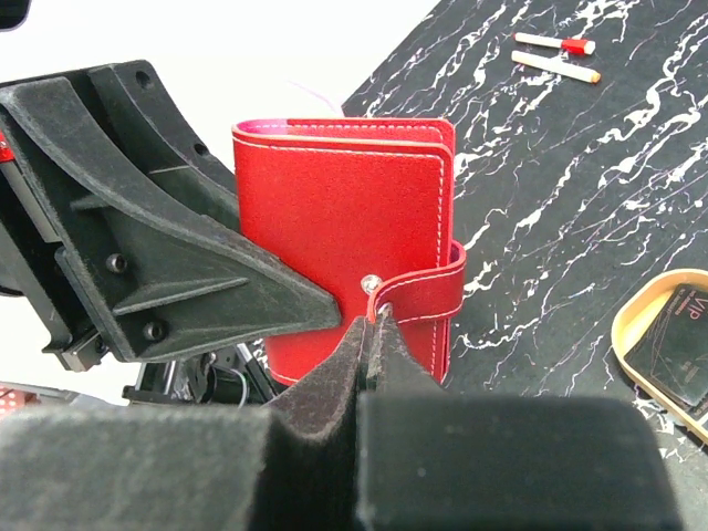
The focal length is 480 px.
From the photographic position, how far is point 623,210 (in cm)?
44.8

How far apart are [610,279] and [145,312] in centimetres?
40.0

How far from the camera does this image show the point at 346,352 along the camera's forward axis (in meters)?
0.11

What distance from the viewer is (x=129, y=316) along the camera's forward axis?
0.18 meters

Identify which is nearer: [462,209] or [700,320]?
[700,320]

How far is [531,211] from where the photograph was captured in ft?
1.64

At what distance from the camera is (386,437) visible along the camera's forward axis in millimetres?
33

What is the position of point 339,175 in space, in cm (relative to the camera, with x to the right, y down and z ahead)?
(-0.4, -2.8, 15.1)

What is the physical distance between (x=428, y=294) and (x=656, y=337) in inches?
12.18

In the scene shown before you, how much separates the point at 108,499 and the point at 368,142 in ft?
0.41

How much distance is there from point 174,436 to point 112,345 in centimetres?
16.9

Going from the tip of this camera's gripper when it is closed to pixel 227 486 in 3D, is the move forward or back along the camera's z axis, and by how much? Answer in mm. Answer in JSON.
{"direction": "back", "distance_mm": 118}

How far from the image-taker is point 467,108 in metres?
0.61

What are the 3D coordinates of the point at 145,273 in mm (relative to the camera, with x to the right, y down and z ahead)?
(-75, 3, 182)

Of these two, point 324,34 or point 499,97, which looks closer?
point 499,97

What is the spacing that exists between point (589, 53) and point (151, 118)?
543 millimetres

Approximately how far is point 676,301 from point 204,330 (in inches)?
14.60

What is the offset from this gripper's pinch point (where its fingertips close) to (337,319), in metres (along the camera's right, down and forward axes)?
(-0.012, 0.000, 0.025)

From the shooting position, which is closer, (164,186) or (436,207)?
(436,207)

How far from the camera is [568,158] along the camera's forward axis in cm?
50.4

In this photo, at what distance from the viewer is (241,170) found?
0.531 feet

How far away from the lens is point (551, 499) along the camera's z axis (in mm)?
28

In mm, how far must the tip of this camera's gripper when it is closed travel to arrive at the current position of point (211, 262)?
64

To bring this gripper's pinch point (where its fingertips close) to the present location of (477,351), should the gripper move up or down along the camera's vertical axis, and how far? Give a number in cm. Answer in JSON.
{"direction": "down", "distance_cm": 6.7}

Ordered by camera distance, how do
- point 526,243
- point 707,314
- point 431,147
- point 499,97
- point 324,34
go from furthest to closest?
point 324,34 → point 499,97 → point 526,243 → point 707,314 → point 431,147

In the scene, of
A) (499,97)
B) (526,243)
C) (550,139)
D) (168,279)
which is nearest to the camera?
(168,279)

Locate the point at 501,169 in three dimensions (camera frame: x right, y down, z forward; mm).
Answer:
(172, -111, 544)
